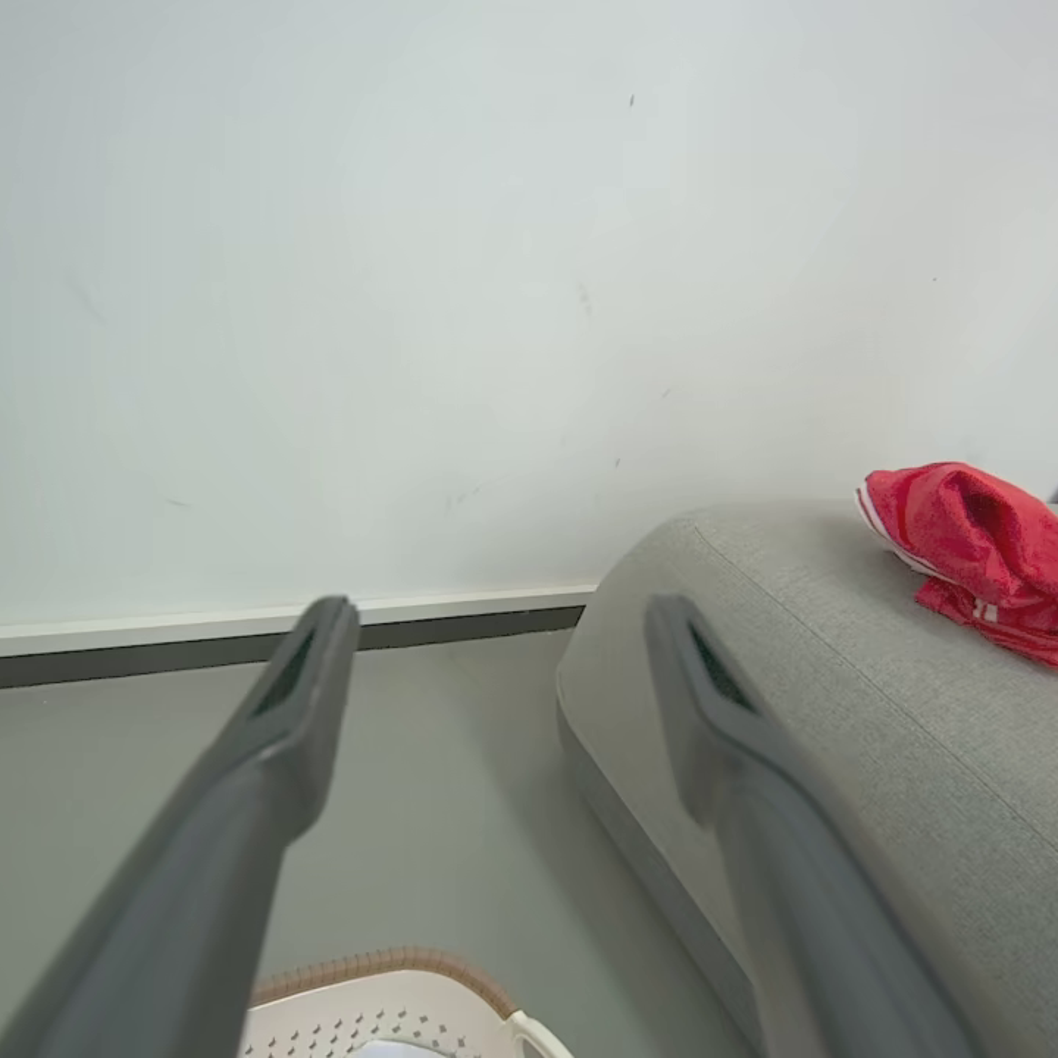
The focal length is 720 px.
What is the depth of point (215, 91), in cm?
47.0
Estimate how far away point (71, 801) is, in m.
0.583
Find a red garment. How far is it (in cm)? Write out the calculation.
Location: (995, 565)
Edge pixels: (957, 622), (1025, 492)
Size in the image = √((1025 - 957)² + (622 - 492)²) = 147 px
Real size ≈ 9.8 cm
Depth = focal length × real size / size in the image = 720 × 9.8 / 147 = 48.0 cm
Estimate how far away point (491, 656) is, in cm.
90.3
